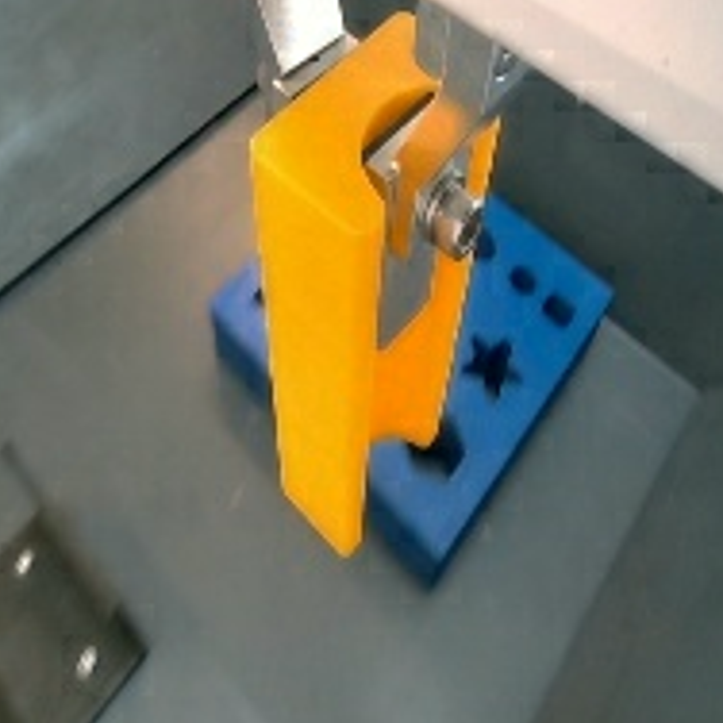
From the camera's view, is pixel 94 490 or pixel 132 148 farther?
pixel 132 148

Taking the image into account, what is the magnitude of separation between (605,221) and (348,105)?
1.469 feet

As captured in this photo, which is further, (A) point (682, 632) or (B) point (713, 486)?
(B) point (713, 486)

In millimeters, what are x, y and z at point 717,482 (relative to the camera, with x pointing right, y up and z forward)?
(250, -64, 433)

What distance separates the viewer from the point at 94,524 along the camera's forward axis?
1.414 feet

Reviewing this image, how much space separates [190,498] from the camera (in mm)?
445

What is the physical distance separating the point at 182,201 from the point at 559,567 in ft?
1.362

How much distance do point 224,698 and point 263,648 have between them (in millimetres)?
34

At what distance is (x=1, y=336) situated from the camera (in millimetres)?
498

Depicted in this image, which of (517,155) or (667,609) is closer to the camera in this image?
(667,609)

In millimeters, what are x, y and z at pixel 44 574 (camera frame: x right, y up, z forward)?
(-223, -113, 404)

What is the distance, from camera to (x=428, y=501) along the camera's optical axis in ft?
1.312

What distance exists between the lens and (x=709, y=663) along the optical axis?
34.4 centimetres

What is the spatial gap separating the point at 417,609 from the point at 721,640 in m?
0.182

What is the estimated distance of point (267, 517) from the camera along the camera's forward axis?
44.2 cm

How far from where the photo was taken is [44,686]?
0.373 m

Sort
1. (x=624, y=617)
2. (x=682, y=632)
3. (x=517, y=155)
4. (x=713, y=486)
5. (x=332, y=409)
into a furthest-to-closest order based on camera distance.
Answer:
1. (x=517, y=155)
2. (x=713, y=486)
3. (x=624, y=617)
4. (x=682, y=632)
5. (x=332, y=409)

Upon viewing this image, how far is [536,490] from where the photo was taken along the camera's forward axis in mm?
465

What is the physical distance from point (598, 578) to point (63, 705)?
37.2 centimetres

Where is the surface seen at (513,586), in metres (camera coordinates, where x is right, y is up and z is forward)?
(0.108, -0.121, 0.430)

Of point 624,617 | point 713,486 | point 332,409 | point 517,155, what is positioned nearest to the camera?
point 332,409

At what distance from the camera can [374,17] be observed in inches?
23.01

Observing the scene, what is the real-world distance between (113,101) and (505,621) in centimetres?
49.2
